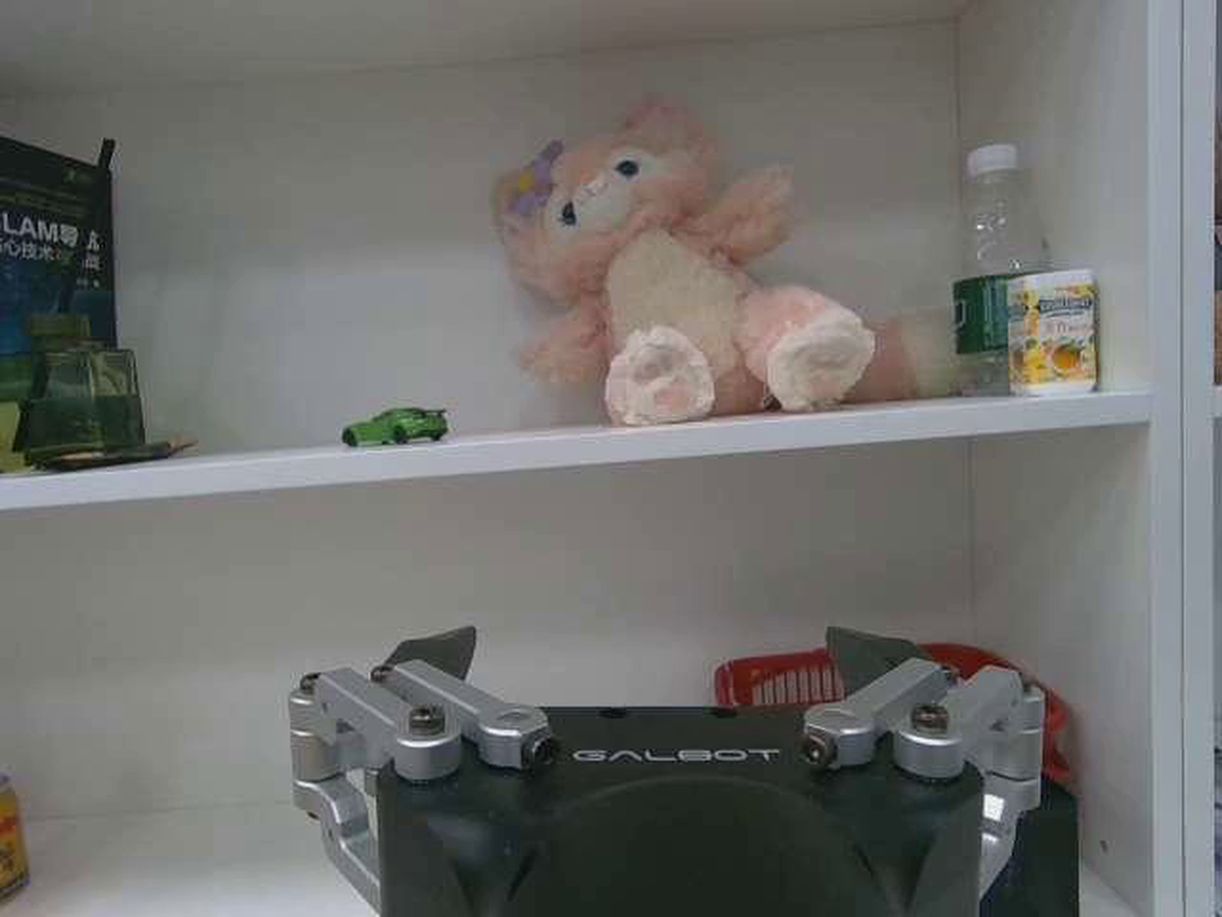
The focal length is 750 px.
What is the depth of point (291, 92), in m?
0.659
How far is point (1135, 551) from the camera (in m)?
0.469
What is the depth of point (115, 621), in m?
0.710
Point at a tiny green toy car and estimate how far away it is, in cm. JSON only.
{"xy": [396, 426], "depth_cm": 51.0}
